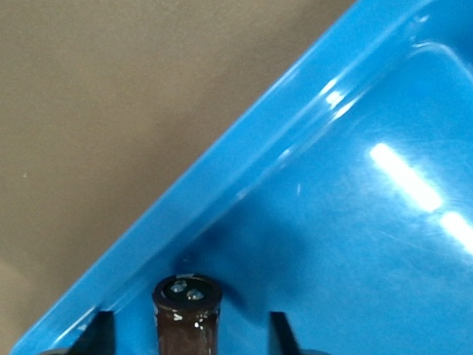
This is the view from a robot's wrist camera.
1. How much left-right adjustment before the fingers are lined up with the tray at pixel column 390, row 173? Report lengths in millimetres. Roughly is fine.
Right 79 millimeters.
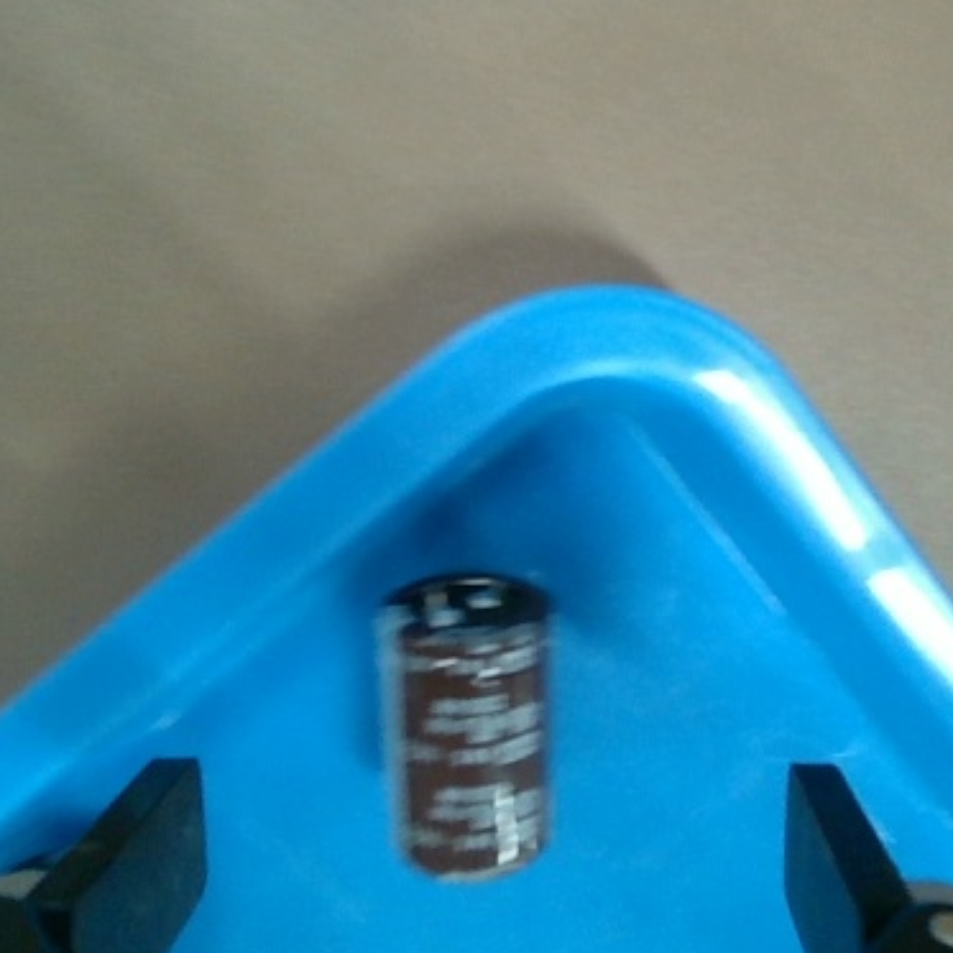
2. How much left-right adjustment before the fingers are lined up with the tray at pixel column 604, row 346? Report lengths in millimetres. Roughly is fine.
Right 17 millimeters.
